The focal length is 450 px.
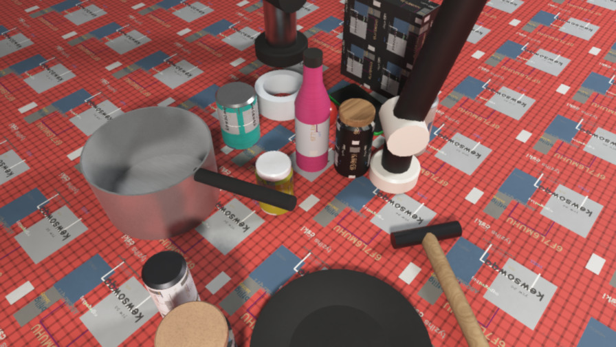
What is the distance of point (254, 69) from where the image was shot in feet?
3.400

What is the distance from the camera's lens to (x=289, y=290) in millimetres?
642

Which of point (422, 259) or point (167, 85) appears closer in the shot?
point (422, 259)

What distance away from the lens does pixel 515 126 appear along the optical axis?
35.60 inches

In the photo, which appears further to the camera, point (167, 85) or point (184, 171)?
point (167, 85)

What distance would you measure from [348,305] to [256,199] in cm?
20.2

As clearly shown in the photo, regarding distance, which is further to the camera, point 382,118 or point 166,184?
point 166,184

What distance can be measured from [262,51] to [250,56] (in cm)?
5.7

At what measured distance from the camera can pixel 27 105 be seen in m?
0.948

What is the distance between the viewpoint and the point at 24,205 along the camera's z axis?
76.6 centimetres

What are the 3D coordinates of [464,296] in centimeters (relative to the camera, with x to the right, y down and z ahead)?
(22.0, 17.3, 62.8)

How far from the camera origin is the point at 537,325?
0.623m

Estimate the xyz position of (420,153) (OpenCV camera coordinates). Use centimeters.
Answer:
(21.1, -3.8, 83.7)

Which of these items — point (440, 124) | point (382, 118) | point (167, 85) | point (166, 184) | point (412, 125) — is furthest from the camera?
point (167, 85)

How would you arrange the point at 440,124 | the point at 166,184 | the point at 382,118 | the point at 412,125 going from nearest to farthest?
the point at 412,125 < the point at 382,118 < the point at 166,184 < the point at 440,124

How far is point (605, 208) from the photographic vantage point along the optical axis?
29.99 inches

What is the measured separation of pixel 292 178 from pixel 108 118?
0.455 metres

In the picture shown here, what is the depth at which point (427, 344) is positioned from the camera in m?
0.588

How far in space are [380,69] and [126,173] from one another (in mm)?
541

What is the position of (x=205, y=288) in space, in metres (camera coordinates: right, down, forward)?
(-0.152, 0.170, 0.661)

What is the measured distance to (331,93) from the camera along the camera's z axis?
37.94 inches

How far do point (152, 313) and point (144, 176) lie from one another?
26.9 centimetres

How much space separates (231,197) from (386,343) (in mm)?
350
